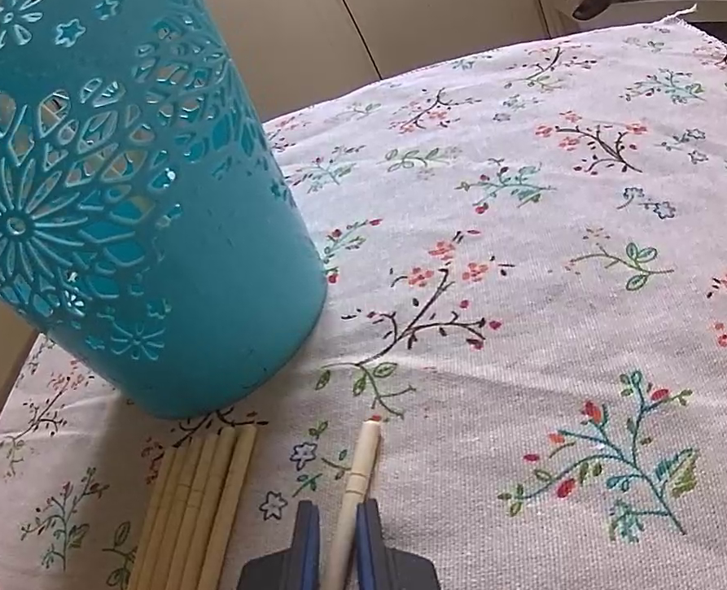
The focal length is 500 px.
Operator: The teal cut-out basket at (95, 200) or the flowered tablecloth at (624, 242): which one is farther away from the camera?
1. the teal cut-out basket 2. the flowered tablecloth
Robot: 2.
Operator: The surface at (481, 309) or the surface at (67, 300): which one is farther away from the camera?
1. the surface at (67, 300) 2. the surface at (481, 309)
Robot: 2.
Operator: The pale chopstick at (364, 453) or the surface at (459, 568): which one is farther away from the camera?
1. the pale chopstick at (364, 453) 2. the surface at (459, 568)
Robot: 1.
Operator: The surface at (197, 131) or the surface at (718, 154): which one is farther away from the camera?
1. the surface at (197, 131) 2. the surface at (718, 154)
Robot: 2.
